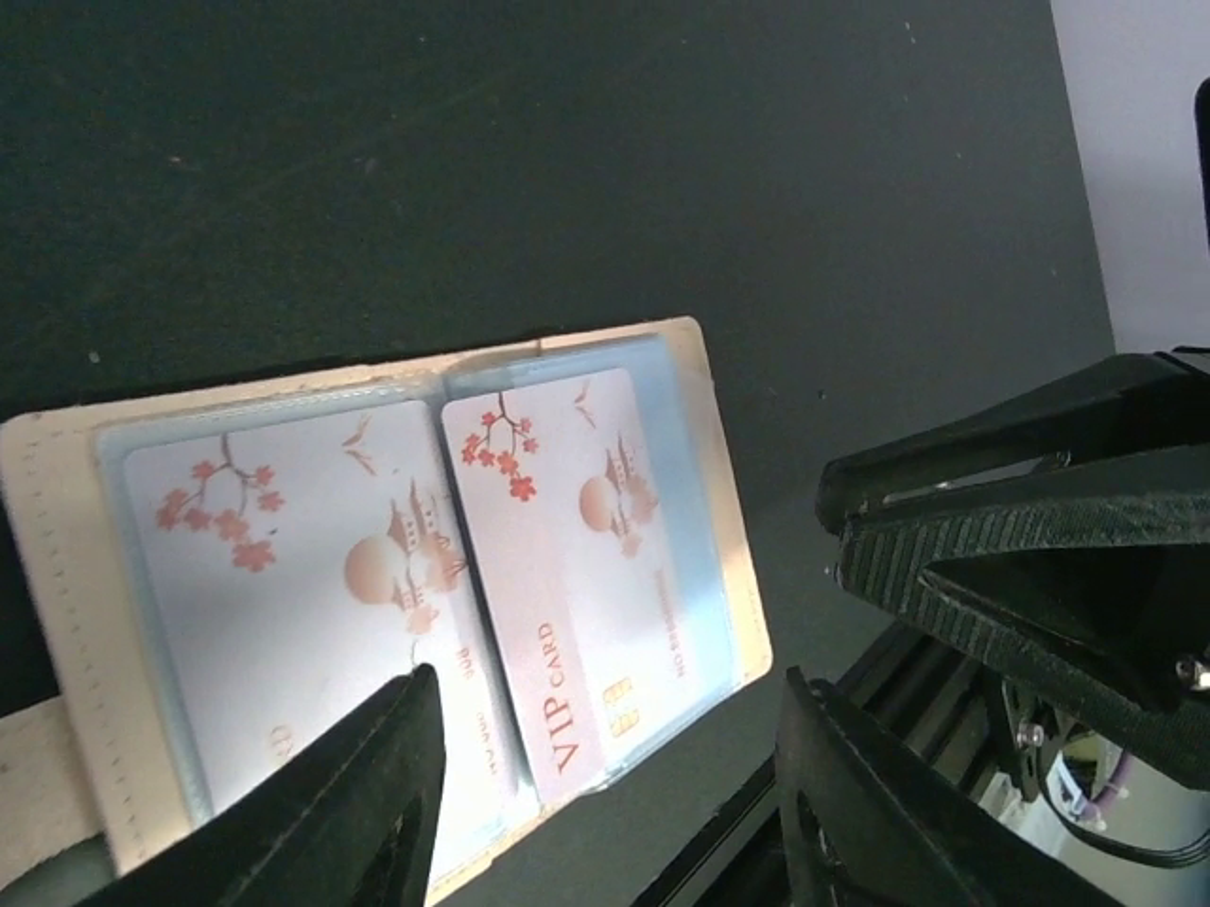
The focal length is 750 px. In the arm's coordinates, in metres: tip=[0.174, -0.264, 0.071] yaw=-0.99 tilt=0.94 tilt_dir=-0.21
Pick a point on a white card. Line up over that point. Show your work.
White card: at (299, 543)
Going straight down, the gripper lands at: (395, 672)
Gap right in the picture: about -0.018 m
Gap up in the picture: about 0.023 m
Picture right, in the arm's axes = (cos(yaw), sin(yaw)) = (cos(-0.99), sin(-0.99)) = (0.549, -0.836)
Picture up, in the arm's axes = (-sin(yaw), cos(yaw)) = (0.836, 0.549)
Move = gap right * picture right + gap up * picture up = -0.018 * (0.549, -0.836) + 0.023 * (0.836, 0.549) = (0.009, 0.028) m
New position = tip + move = (0.174, -0.264) + (0.009, 0.028) = (0.183, -0.236) m
Distance to move = sqrt(0.009^2 + 0.028^2) = 0.029 m
Lined up already (within 0.02 m)? 0.029 >= 0.02, so no
